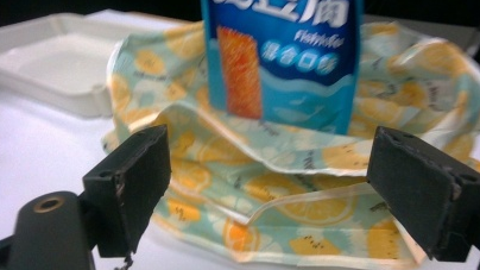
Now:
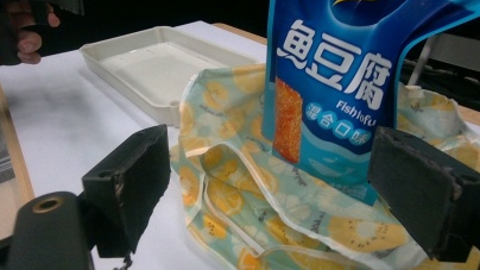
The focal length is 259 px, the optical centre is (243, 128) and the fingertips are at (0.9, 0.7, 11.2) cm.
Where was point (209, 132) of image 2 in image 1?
[153, 98]
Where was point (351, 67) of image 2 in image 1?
out of view
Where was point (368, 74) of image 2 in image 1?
out of view
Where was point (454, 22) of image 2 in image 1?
out of view
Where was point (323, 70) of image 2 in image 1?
[274, 1]
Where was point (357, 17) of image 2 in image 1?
out of view
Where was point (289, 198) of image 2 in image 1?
[265, 150]
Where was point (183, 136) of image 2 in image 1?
[119, 111]
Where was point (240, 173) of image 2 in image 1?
[200, 142]
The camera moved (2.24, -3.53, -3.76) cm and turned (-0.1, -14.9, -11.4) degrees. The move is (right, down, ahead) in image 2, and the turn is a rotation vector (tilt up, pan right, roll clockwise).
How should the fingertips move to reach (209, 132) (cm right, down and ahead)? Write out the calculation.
Match in image 1: (153, 98)
Lens distortion: small
Without the rotation = (153, 98) rotated by (0.1, 14.9, 11.4) degrees = (230, 89)
Disparity in y = 89 − 132 = -43 px
Pixels from centre = 89 − 128 = -39 px
Depth = (focal length × move down − pixels from centre × move ahead) ÷ disparity = (259 × (-3.53) − (-39) × (-3.76)) ÷ (-43) = (-914.27 − 146.64) ÷ (-43) = -1060.91 ÷ (-43) = 24.7 cm
Right of the camera = (x − centre x) × depth ÷ focal length = (209 − 243) × 24.7 ÷ 259 = -3.2 cm
Down from the camera = (y − centre y) × depth ÷ focal length = (132 − 128) × 24.7 ÷ 259 = 0.4 cm
Offset = (right, down, depth) − fingertips = (-3.2, 0.4, 24.7) − (0.9, 0.7, 11.2) = (-4.1, -0.3, 13.5) cm
Between the fingers? no
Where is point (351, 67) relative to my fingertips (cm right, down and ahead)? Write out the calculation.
Match in image 1: out of view, so can't triangulate
Estimated depth ≈ 20.3 cm
Right of the camera = (x − centre x) × depth ÷ focal length = (351 − 243) × 20.3 ÷ 259 = 8.5 cm
Down from the camera = (y − centre y) × depth ÷ focal length = (67 − 128) × 20.3 ÷ 259 = -4.8 cm
Offset = (right, down, depth) − fingertips = (8.5, -4.8, 20.3) − (0.9, 0.7, 11.2) = (7.6, -5.5, 9.1) cm
Between the fingers? no
